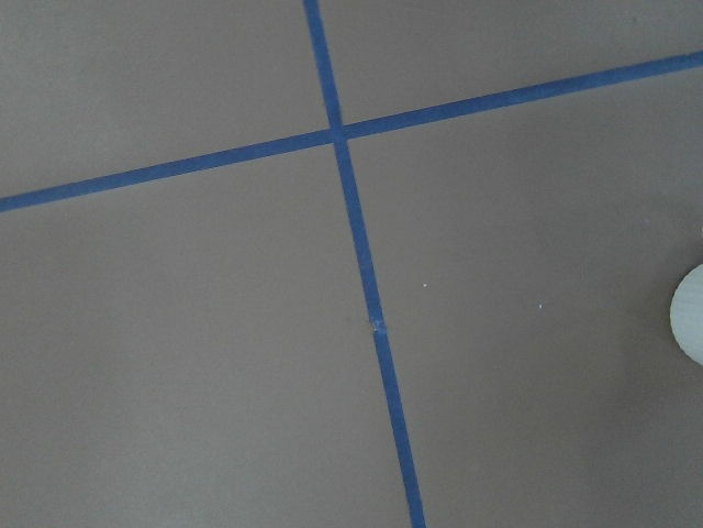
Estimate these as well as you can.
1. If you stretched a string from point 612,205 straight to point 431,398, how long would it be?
17.9 cm
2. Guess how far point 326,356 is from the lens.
35.9 cm from the camera.
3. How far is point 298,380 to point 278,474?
Roughly 7.1 cm.
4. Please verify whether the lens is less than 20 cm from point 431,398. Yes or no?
No
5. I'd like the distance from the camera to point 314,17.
I'd estimate 34.6 cm.
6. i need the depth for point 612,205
That's 34.0 cm.
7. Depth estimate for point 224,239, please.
About 36.0 cm from the camera.
